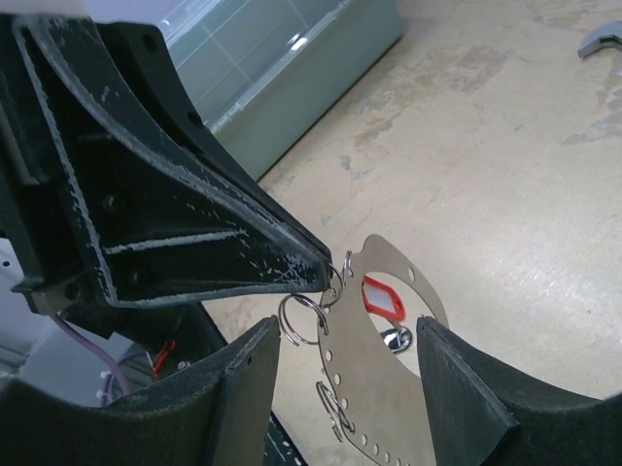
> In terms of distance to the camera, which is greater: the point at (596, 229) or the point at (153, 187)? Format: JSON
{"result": "point at (596, 229)"}
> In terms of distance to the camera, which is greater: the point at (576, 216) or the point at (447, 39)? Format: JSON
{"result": "point at (447, 39)"}
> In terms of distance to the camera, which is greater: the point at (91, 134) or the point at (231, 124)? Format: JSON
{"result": "point at (231, 124)"}
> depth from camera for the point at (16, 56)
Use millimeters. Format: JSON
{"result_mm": 136}
